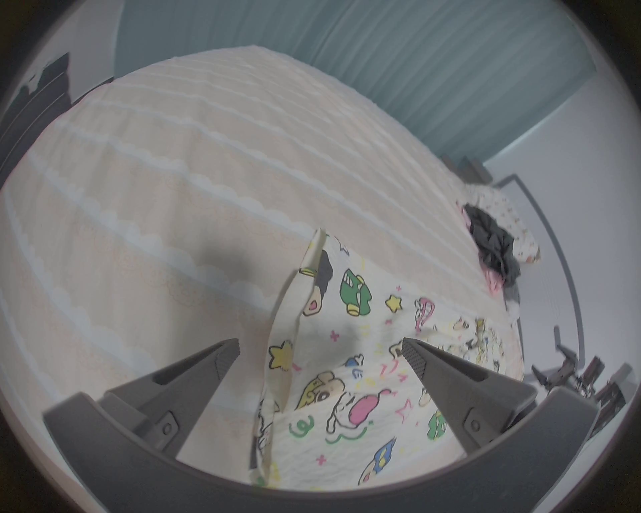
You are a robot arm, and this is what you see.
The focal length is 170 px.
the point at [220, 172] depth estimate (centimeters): 15.2
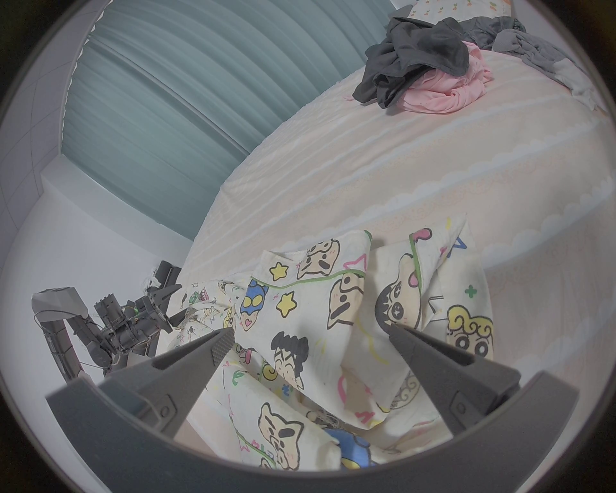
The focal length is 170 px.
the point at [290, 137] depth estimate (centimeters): 57.3
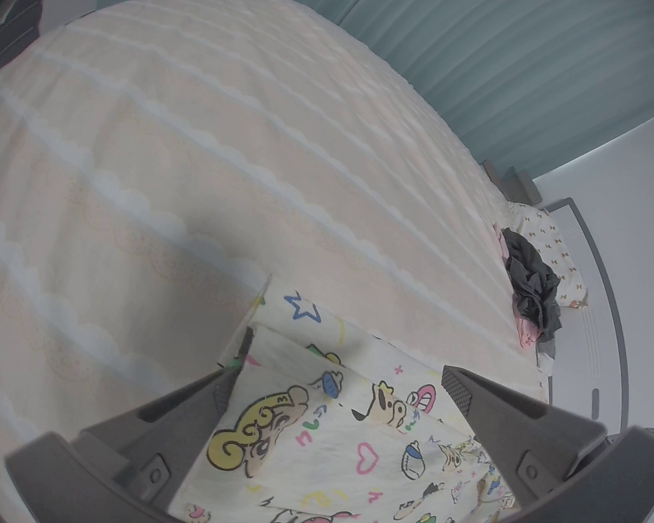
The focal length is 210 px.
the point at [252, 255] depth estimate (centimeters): 13.6
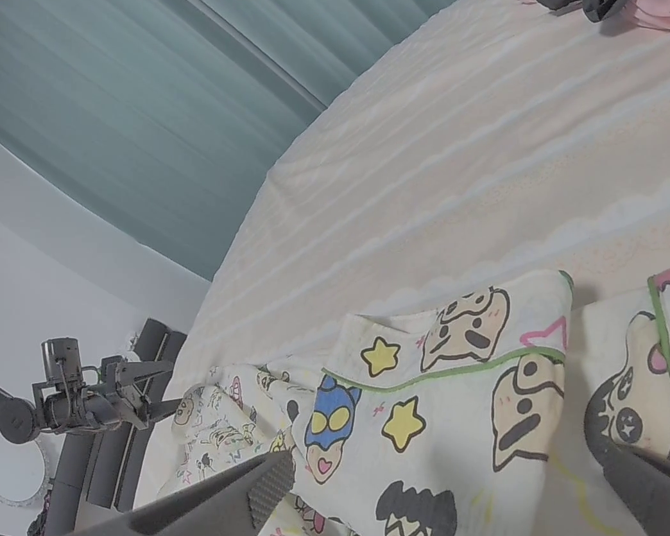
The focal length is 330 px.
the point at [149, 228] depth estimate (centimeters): 223.8
